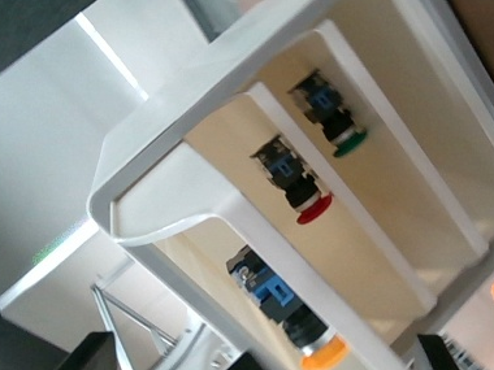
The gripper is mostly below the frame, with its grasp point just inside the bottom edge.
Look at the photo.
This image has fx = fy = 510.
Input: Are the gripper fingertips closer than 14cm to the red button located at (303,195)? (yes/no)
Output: No
